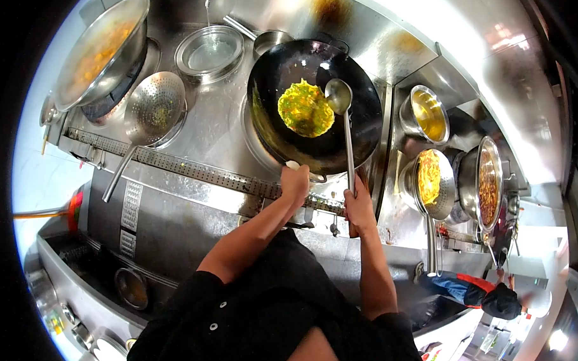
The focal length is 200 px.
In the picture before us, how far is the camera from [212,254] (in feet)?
1.14

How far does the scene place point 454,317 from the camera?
42.71 inches

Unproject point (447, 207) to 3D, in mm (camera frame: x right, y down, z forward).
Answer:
(687, 110, 644)

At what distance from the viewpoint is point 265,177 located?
741mm

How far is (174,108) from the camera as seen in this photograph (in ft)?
2.15

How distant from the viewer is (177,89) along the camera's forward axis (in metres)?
0.62

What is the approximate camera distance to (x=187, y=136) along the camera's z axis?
69.3 centimetres

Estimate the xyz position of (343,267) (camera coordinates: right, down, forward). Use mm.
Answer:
(461, 759, 1539)

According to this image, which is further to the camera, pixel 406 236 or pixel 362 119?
pixel 406 236

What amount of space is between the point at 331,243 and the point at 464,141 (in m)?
1.39

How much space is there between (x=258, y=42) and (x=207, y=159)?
0.55 metres

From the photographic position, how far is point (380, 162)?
79.6cm

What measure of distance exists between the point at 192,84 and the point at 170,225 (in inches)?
42.51

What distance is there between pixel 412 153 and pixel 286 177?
0.67m

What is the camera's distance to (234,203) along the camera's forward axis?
0.68 m

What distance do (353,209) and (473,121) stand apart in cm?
122.4

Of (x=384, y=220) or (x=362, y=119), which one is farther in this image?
(x=384, y=220)

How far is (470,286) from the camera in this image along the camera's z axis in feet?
3.35

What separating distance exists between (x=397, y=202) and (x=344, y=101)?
49.8 centimetres

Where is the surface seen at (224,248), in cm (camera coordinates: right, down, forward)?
(-13.1, 13.3, 35.7)
